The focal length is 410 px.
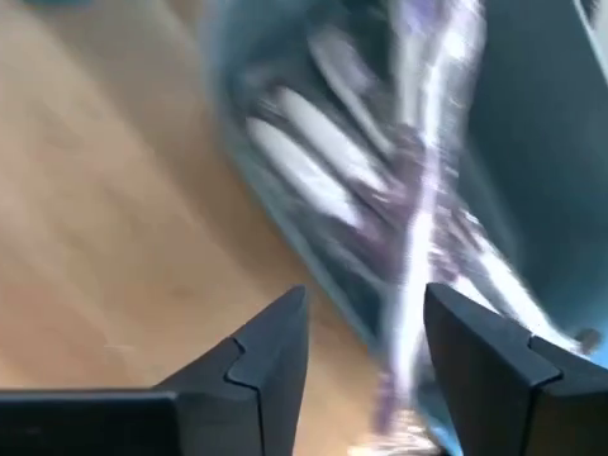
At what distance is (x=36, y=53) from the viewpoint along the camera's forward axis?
15.5 centimetres

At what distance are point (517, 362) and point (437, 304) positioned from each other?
3.0 centimetres

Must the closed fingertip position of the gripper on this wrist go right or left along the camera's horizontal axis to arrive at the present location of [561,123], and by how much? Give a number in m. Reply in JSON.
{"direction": "right", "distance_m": 0.102}

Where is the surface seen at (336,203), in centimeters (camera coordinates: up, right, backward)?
(0.9, 1.2, -15.1)

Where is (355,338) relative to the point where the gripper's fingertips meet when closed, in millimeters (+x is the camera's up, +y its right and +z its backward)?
(-36, 7, -93)

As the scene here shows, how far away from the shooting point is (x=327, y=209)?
0.151 m

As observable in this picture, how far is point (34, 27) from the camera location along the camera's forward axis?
0.506ft

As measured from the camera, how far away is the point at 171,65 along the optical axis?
0.171m

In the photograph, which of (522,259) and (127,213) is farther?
(522,259)

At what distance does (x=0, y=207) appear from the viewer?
0.152 m

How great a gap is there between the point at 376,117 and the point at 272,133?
0.040m

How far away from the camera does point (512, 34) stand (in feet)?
0.569

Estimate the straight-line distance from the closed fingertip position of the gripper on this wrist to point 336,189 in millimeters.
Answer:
55

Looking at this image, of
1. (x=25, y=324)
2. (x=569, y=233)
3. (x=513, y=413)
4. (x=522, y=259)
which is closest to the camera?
(x=513, y=413)

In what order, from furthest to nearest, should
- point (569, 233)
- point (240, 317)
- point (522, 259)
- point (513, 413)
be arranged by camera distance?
1. point (522, 259)
2. point (569, 233)
3. point (240, 317)
4. point (513, 413)

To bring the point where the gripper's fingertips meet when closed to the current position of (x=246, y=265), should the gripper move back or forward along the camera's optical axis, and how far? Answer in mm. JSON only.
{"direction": "forward", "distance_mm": 75}

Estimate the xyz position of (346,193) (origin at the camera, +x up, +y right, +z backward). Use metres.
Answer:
(0.013, 0.016, -0.151)

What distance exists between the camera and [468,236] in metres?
0.166

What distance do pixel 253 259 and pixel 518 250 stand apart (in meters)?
0.155

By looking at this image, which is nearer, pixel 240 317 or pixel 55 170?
pixel 55 170

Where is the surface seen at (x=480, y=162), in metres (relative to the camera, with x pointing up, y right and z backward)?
(0.036, 0.098, -0.220)

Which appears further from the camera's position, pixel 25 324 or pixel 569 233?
pixel 569 233

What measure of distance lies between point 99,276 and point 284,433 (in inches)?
4.56

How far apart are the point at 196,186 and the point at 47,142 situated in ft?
0.179

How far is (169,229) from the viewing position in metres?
0.171

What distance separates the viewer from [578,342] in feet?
0.575

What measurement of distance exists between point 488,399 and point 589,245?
0.593ft
